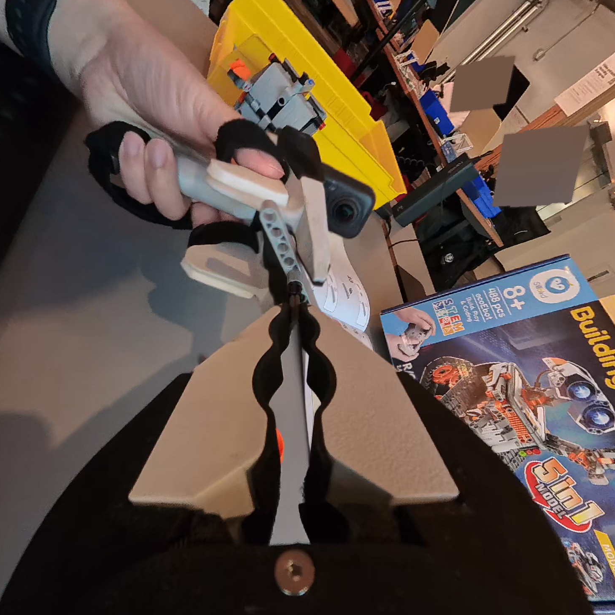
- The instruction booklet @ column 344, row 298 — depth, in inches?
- 16 inches.
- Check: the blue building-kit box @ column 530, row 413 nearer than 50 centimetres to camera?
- Yep.
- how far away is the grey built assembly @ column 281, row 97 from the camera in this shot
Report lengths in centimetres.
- 34 centimetres.
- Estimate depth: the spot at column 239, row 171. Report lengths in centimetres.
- 17 centimetres.
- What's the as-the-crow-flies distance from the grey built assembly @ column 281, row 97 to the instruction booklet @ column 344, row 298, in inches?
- 8 inches.
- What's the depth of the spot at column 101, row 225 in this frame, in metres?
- 0.24 metres.
